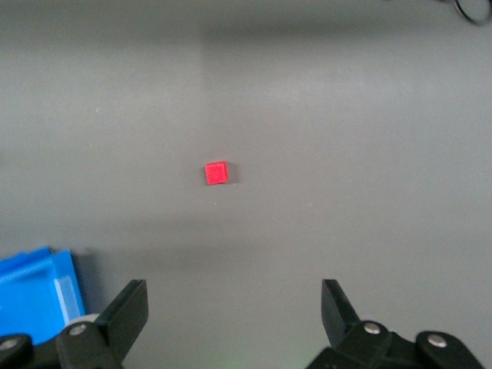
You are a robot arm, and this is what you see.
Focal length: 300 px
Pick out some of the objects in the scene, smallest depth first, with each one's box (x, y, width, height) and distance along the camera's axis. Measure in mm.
1. red cube: [205, 161, 23, 23]; 558 mm
2. blue plastic tray: [0, 247, 85, 97]; 609 mm

